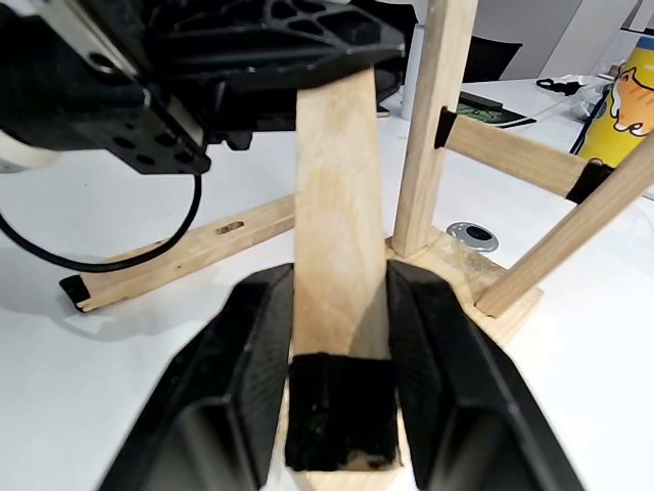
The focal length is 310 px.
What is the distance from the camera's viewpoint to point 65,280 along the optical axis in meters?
0.242

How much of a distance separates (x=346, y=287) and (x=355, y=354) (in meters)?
0.019

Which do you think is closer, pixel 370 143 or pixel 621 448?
pixel 370 143

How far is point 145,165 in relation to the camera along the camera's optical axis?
0.385 feet

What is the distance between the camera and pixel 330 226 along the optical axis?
9.3 cm

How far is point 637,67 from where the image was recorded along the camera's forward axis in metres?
0.386

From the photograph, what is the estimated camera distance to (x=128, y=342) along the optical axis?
0.226 metres

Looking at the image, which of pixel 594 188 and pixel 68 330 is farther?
pixel 68 330

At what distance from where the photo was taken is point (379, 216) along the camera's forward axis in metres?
0.095

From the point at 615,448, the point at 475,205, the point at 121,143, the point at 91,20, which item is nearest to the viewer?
the point at 91,20

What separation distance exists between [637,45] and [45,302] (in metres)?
0.710

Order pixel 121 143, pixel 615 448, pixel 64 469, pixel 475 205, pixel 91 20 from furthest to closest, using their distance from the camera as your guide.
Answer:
1. pixel 475 205
2. pixel 615 448
3. pixel 64 469
4. pixel 121 143
5. pixel 91 20

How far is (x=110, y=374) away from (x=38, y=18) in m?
0.196

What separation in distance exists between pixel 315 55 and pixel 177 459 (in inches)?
4.34

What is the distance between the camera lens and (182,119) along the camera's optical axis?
0.358 ft

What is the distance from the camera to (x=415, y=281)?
0.077 meters

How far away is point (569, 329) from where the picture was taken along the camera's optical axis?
0.882ft

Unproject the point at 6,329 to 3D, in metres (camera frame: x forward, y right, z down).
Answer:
(0.224, -0.239, 0.052)

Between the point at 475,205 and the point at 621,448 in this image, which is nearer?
the point at 621,448

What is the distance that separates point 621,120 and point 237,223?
20.74 inches

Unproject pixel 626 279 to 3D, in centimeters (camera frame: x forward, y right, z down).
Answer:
(33.3, 31.7, 2.3)

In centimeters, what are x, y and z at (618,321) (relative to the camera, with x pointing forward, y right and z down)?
(28.2, 26.0, 5.7)

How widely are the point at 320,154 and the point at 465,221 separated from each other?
33.4cm
